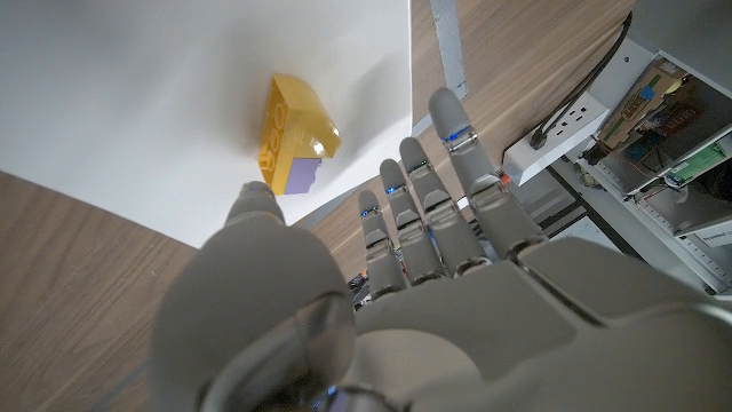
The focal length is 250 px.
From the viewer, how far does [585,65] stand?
33.5 cm

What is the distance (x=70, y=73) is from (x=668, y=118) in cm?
217.6

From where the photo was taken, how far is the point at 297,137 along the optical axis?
0.492 ft

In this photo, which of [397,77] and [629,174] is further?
[629,174]

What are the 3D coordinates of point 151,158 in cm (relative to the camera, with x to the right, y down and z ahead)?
(-12.2, -3.1, 14.4)

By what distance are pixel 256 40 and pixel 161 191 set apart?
0.106 meters

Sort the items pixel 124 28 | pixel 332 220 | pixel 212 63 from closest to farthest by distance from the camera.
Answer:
1. pixel 124 28
2. pixel 212 63
3. pixel 332 220

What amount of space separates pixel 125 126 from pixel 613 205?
2476 millimetres

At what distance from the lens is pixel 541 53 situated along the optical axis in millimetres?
270

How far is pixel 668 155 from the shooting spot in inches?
57.71

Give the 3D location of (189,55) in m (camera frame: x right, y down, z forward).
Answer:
(-0.084, -0.071, 0.119)

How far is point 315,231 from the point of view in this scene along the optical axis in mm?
327

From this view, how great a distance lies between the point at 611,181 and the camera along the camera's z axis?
1.663 m

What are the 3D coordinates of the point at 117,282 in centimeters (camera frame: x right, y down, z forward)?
(-22.1, 5.1, 22.4)

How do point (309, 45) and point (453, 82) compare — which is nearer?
point (309, 45)

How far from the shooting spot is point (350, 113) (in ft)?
0.609

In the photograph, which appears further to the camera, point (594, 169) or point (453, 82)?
point (594, 169)

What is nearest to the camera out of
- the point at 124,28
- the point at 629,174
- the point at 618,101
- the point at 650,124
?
the point at 124,28

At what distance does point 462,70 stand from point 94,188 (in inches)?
10.91

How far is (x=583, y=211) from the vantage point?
169.5 cm

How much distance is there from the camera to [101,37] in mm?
102

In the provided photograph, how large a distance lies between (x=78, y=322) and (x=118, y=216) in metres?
0.148

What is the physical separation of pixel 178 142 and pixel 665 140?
2.276 m
